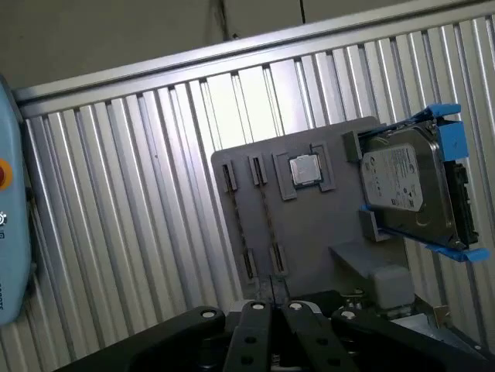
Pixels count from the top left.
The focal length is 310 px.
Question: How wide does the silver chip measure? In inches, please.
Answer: 1.3

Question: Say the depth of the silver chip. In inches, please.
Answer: 14.0

